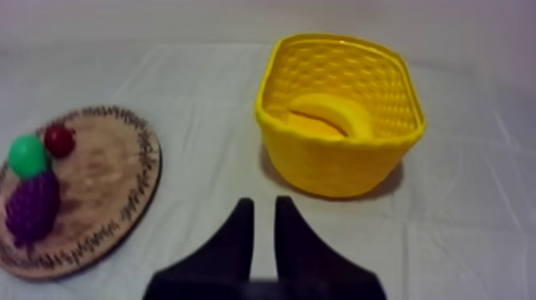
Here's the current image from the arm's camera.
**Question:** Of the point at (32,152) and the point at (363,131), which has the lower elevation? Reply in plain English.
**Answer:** The point at (363,131) is lower.

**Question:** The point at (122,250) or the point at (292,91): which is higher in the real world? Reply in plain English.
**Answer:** The point at (292,91) is higher.

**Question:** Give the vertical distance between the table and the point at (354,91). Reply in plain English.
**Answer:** It's 2.3 cm up.

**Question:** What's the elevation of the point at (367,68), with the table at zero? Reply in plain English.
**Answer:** Its height is 6.7 cm.

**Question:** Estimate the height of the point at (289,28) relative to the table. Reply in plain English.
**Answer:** It's 3.3 cm up.

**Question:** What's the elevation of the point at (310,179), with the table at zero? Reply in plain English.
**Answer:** Its height is 3.7 cm.

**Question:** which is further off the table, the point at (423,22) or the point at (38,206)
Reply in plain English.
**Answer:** It's the point at (423,22).

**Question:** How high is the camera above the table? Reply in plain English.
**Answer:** The camera is at 29.9 cm.

